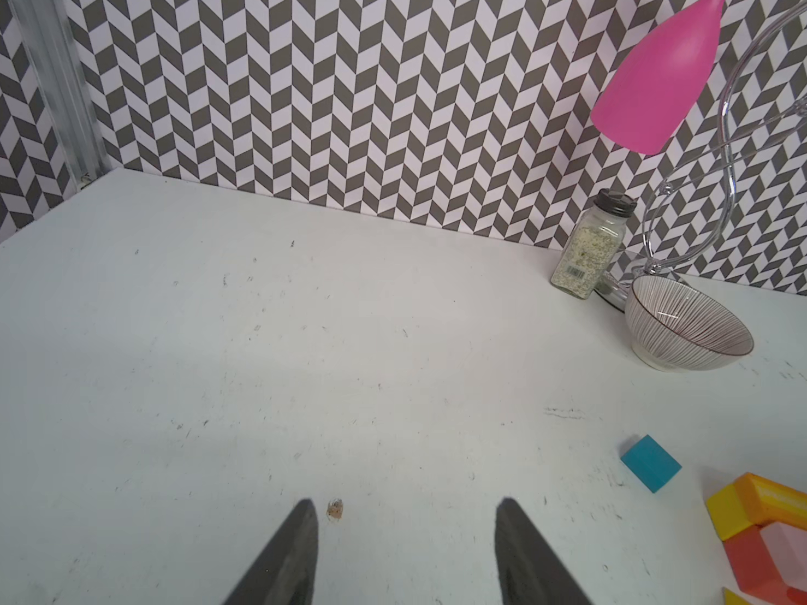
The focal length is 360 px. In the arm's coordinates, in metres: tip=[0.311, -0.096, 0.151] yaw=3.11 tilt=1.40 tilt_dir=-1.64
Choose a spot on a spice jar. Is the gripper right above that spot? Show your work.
Spice jar: pixel (587, 250)
Where the gripper would land: below the image
Offset right in the image ≈ 0.239 m
Offset up in the image ≈ 0.335 m
Image right, in the arm's axes = (cos(yaw), sin(yaw)) = (cos(3.11), sin(3.11)) = (-1.000, 0.032)
Image up, in the arm's axes = (-sin(yaw), cos(yaw)) = (-0.032, -1.000)
Move = offset right * image right + offset up * image up = 0.239 * (-1.000, 0.032) + 0.335 * (-0.032, -1.000) = (-0.250, -0.327) m
Target = tip + move = (0.311, -0.096) + (-0.250, -0.327) = (0.061, -0.423) m
Length of the move = sqrt((-0.250)^2 + (-0.327)^2) = 0.412 m
Lined up (within 0.02 m)? 0.412 >= 0.02, so no
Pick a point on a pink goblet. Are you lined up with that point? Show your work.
Pink goblet: pixel (657, 81)
Where the gripper would land: below the image
Offset right in the image ≈ 0.230 m
Offset up in the image ≈ 0.348 m
Image right, in the arm's axes = (cos(yaw), sin(yaw)) = (cos(3.11), sin(3.11)) = (-1.000, 0.032)
Image up, in the arm's axes = (-sin(yaw), cos(yaw)) = (-0.032, -1.000)
Move = offset right * image right + offset up * image up = 0.230 * (-1.000, 0.032) + 0.348 * (-0.032, -1.000) = (-0.241, -0.341) m
Target = tip + move = (0.311, -0.096) + (-0.241, -0.341) = (0.070, -0.437) m
Length of the move = sqrt((-0.241)^2 + (-0.341)^2) = 0.418 m
Lined up (within 0.02 m)? 0.418 >= 0.02, so no
